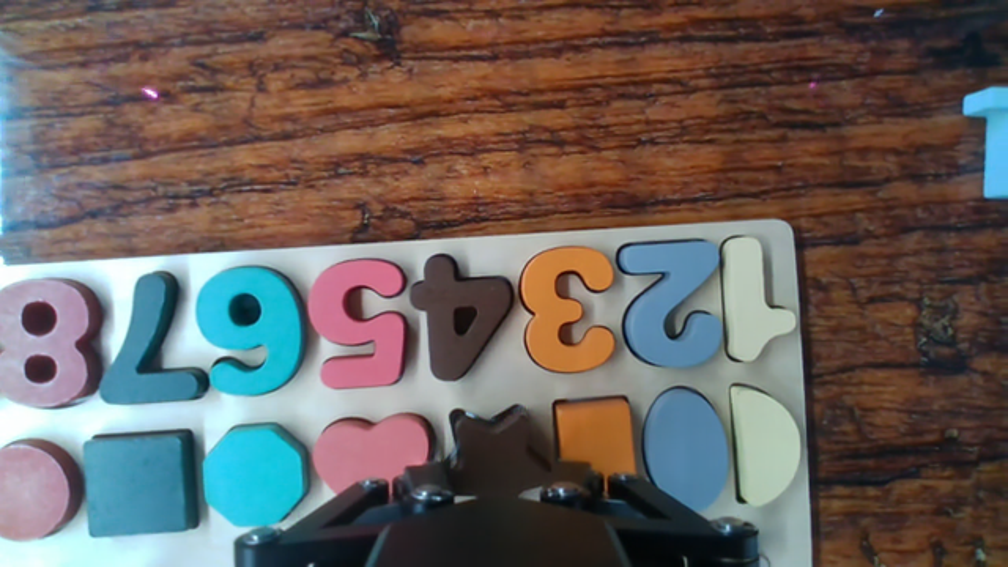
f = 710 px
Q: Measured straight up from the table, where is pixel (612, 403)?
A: approximately 1 inch
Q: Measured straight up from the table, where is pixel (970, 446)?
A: approximately 0 inches
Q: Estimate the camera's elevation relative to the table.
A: approximately 11 inches
